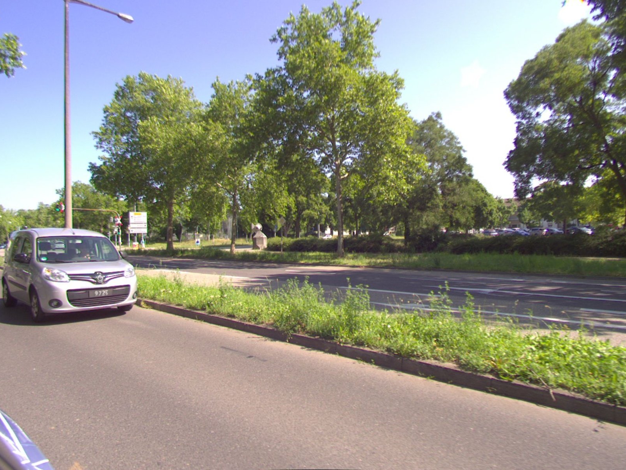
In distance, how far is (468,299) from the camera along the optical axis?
356 inches

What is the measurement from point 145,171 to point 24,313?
31.9 meters

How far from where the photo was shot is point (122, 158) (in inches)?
1572

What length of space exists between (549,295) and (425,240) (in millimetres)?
19850

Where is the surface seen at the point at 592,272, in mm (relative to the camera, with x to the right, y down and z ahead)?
(10114, 1323, 13996)

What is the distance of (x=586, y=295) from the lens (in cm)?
946

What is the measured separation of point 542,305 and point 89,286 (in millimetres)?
9616

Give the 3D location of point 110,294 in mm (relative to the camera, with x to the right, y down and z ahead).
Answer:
(-4404, 1254, 8574)

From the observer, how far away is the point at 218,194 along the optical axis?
37878 mm

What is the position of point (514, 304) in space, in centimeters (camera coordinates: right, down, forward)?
(431, 145, 828)

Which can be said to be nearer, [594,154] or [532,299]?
[532,299]

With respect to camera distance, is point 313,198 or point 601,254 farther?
point 313,198

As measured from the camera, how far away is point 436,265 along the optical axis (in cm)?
1808

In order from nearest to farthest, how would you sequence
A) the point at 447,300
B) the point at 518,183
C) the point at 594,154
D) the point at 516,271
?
the point at 447,300 → the point at 516,271 → the point at 518,183 → the point at 594,154

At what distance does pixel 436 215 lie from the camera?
33.4 metres

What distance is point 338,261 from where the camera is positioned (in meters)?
22.9

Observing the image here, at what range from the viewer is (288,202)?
110 feet

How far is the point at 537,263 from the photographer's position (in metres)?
15.9

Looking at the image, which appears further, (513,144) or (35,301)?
(513,144)

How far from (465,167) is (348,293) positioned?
23.8 meters

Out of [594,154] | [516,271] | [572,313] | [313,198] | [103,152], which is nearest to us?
[572,313]

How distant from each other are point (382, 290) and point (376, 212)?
67.5 ft

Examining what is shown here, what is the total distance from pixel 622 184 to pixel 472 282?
24.0 meters
